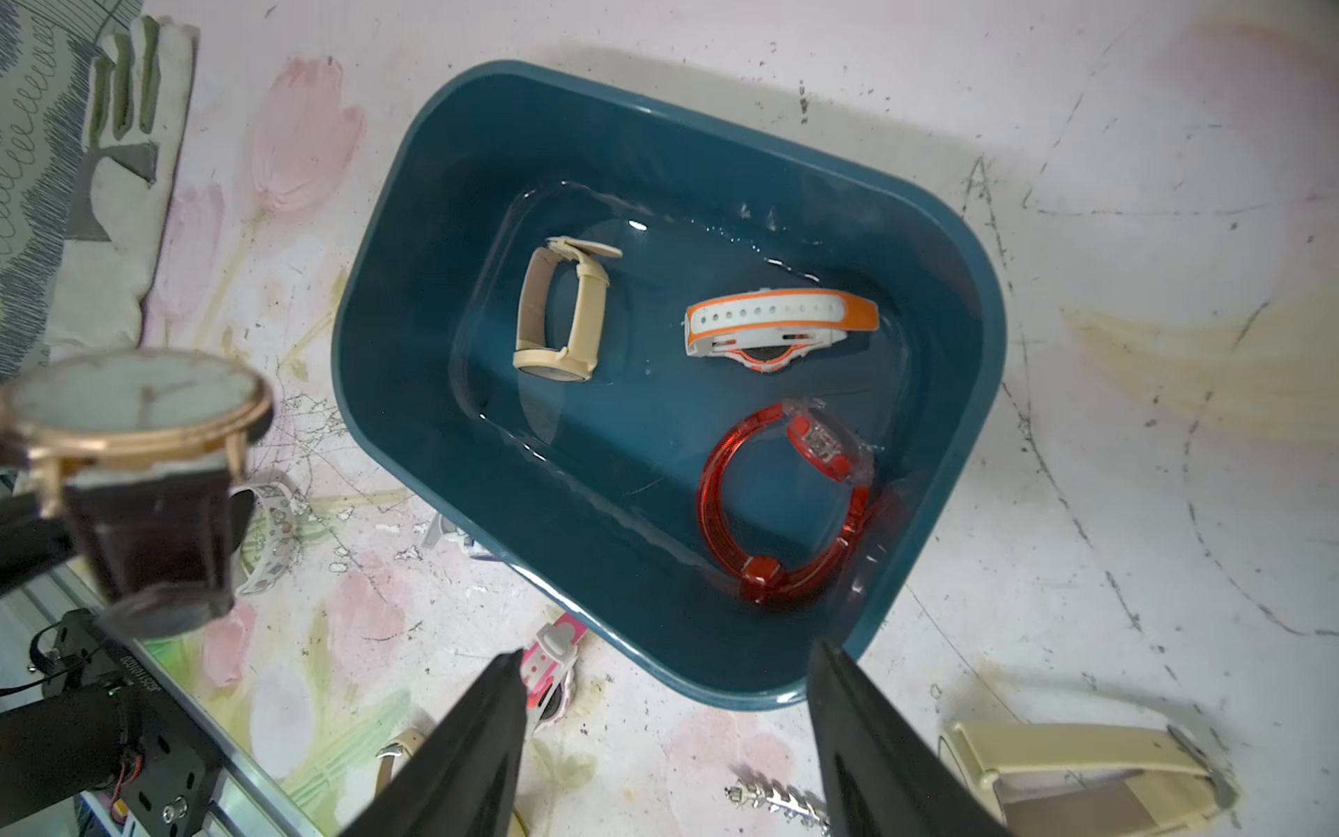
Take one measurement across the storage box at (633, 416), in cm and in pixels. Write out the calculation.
Real size ~ 16.3 cm
Endpoints: (553, 599), (759, 133)
Size in the image = sqrt((759 - 553)**2 + (599 - 133)**2) = 510 px
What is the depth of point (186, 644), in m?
0.335
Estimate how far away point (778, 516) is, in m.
0.204
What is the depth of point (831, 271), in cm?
19.9
